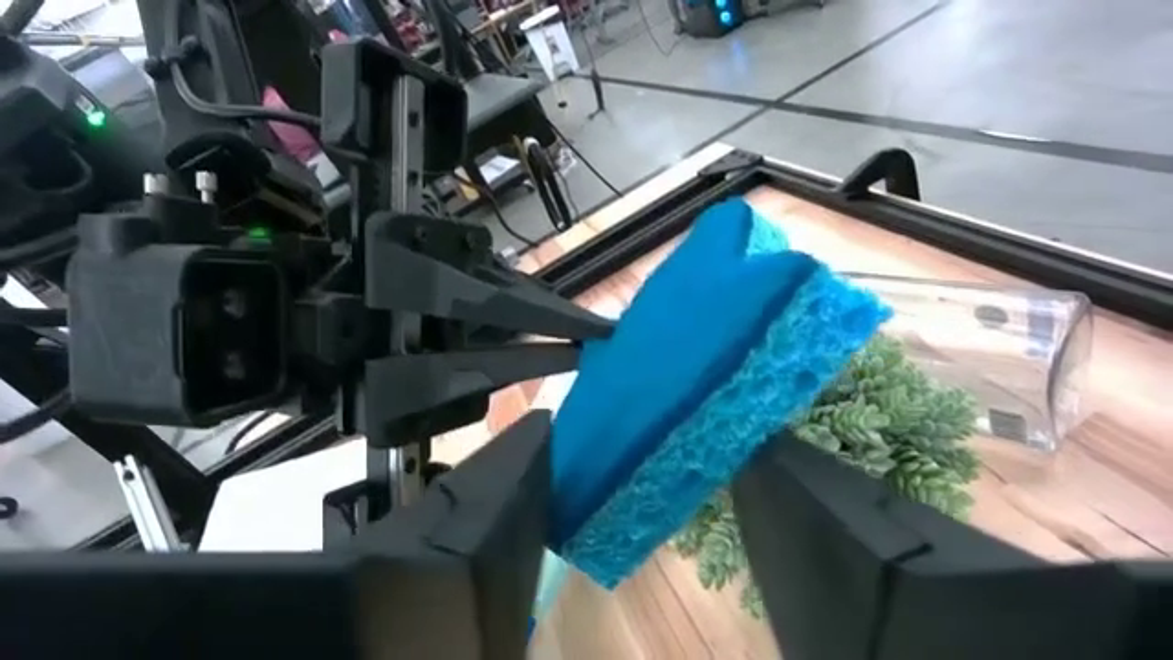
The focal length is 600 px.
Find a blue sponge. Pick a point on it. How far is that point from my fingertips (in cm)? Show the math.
Where the fingertips would meet: at (644, 434), depth ≈ 10.9 cm
Blue sponge: at (743, 329), depth ≈ 9.2 cm
Ahead = object depth − fingertip depth = 9.2 − 10.9 = -1.7 cm
Right of the fingertips ≈ 1.4 cm
Down from the fingertips ≈ -1.9 cm
Distance = √(ahead² + right² + down²) = √((-1.7)² + 1.4² + (-1.9)²) = 2.9 cm
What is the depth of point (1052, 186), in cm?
181.1
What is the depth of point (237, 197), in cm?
25.3
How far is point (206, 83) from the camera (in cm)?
31.6
